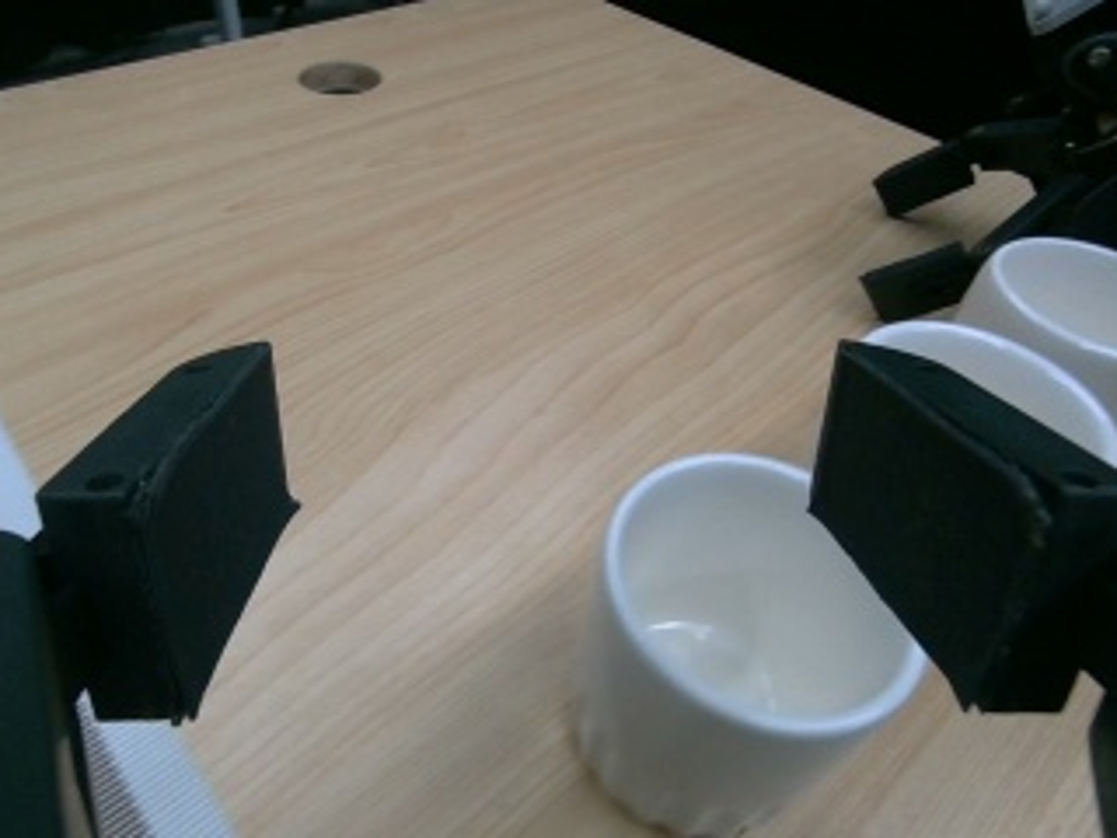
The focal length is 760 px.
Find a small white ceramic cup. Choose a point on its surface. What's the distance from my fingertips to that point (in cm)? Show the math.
Where the fingertips would meet: at (540, 386), depth: about 10.8 cm
Small white ceramic cup: at (755, 661), depth: about 20.5 cm
Ahead = object depth - fingertip depth = 20.5 - 10.8 = 9.7 cm
Right of the fingertips: about 6.3 cm
Down from the fingertips: about 7.0 cm
Straight-line distance = sqrt(ahead^2 + right^2 + down^2) = sqrt(9.7^2 + 6.3^2 + 7.0^2) = 13.5 cm
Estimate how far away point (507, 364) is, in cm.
29.0
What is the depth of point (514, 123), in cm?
43.3
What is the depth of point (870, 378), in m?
0.095
